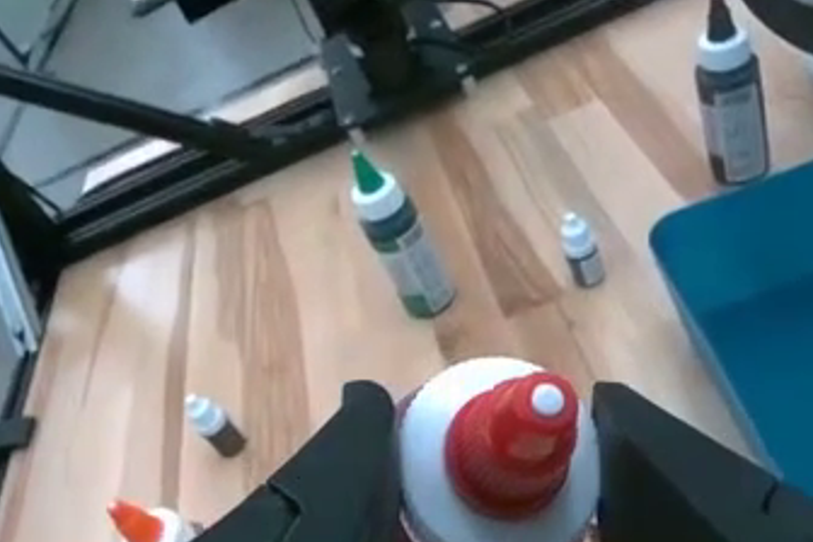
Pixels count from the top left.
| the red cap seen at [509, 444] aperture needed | 0.015 meters |
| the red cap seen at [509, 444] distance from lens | 0.086 meters |
